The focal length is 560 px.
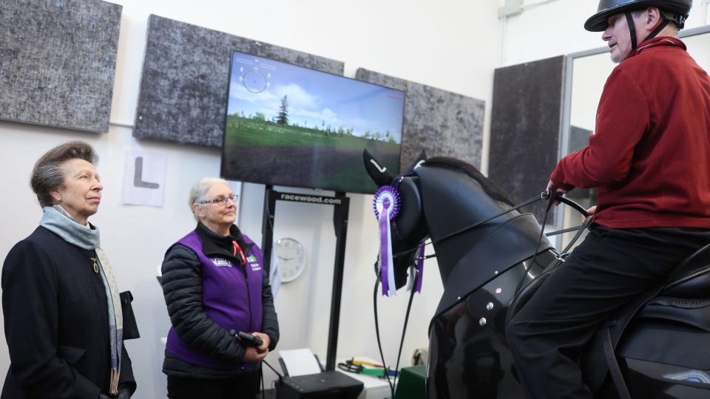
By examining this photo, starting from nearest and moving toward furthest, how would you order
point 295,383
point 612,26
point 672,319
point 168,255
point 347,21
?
point 672,319, point 612,26, point 168,255, point 295,383, point 347,21

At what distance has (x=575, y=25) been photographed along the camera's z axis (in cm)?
410

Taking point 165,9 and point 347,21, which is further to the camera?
point 347,21

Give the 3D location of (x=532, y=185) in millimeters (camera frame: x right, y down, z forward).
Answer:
(1312, -106, 4156)

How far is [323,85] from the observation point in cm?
326

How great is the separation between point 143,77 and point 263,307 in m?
1.36

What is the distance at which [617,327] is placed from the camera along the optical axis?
1396 mm

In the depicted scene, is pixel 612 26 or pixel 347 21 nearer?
pixel 612 26

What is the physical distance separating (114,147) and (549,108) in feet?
9.70

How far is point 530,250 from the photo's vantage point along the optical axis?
1.71 meters

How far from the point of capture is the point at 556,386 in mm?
1391

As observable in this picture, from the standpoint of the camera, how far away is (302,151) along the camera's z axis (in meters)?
3.20

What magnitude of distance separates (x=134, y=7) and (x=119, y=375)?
77.2 inches

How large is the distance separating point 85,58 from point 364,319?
2.33 metres

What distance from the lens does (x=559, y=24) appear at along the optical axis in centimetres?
421

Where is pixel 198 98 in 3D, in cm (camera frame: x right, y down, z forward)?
(-86, -55, 308)

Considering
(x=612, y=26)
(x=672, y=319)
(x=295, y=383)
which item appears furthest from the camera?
(x=295, y=383)

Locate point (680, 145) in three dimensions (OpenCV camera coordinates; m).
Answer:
(0.80, -0.13, 1.38)

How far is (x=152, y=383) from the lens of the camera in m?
2.99

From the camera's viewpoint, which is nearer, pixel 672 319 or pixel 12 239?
pixel 672 319

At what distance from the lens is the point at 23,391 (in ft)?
5.20

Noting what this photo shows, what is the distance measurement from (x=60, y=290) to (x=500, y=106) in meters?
3.61

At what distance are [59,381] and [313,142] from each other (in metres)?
1.97
